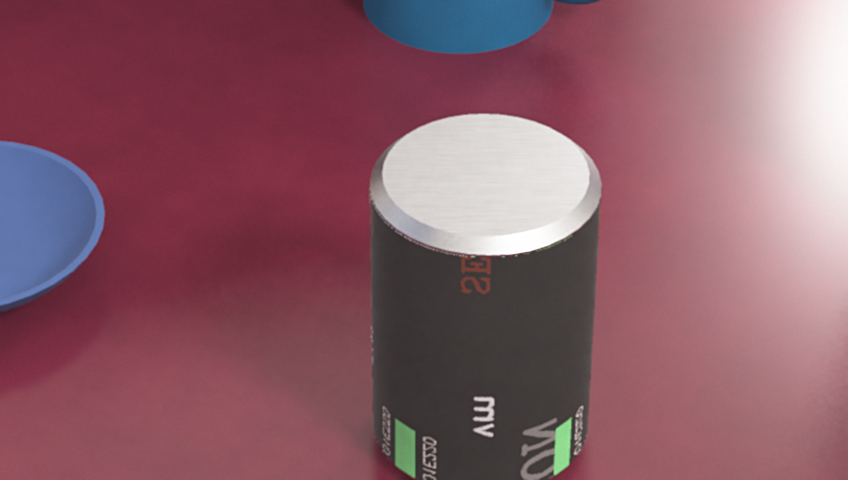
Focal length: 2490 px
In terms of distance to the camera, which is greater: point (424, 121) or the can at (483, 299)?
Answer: That's point (424, 121).
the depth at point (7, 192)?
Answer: It's about 95.6 centimeters away.
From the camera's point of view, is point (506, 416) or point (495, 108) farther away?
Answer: Point (495, 108), I'd say.
